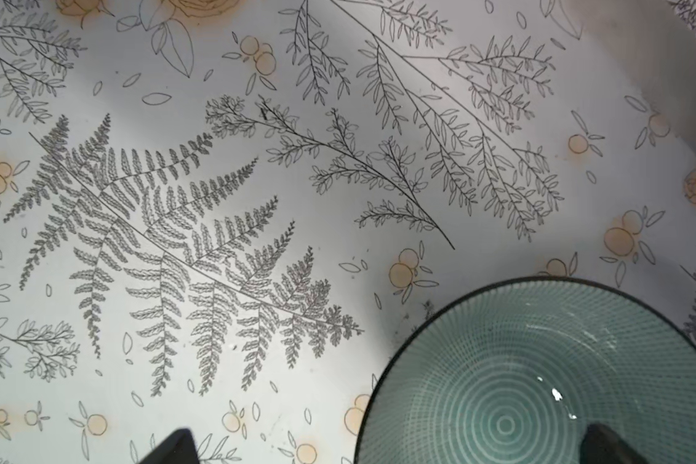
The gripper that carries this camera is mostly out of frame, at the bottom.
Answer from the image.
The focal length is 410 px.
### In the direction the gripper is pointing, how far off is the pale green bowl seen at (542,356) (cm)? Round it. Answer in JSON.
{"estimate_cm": 6}

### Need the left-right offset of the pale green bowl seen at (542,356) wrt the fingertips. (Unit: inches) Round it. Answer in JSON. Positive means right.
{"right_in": 2}

